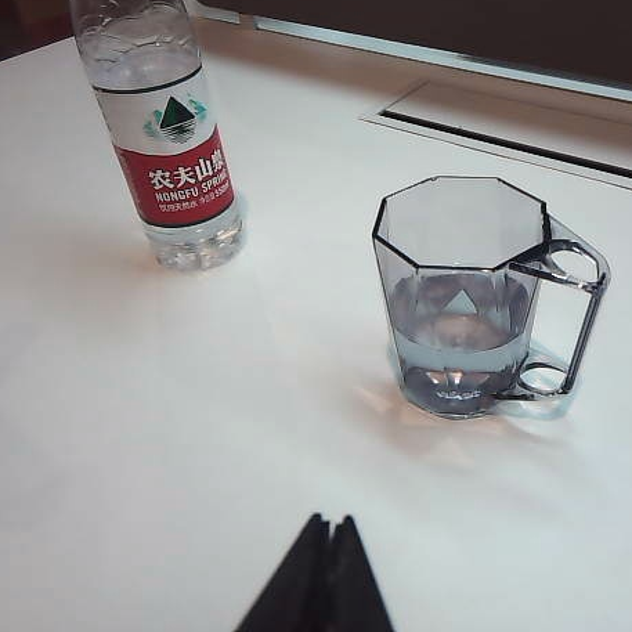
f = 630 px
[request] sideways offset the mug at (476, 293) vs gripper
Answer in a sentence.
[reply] Lining my fingers up with the mug at (476, 293) takes a sideways move of 4.0 centimetres to the right.
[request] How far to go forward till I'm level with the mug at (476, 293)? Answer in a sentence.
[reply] Only counting the approach direction, the mug at (476, 293) is forward of the fingertip plane by 16.6 centimetres.
